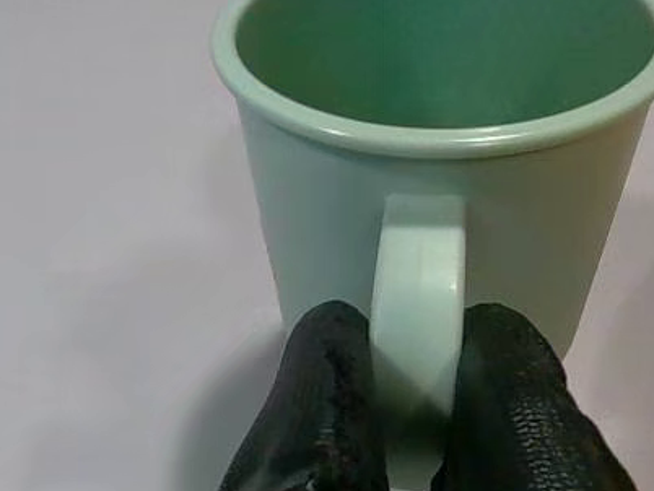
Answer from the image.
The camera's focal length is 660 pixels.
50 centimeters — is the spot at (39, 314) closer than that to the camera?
Yes

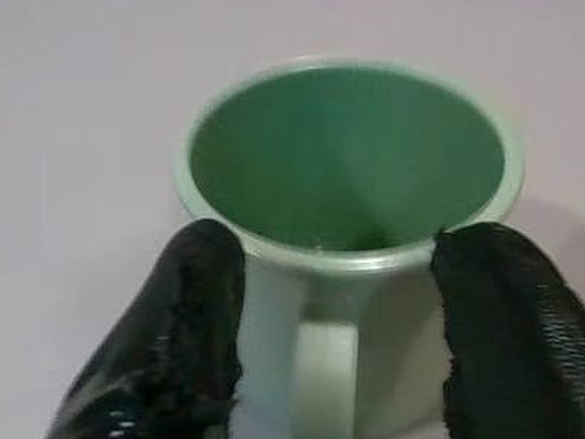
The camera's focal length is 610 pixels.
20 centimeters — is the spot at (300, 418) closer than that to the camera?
Yes

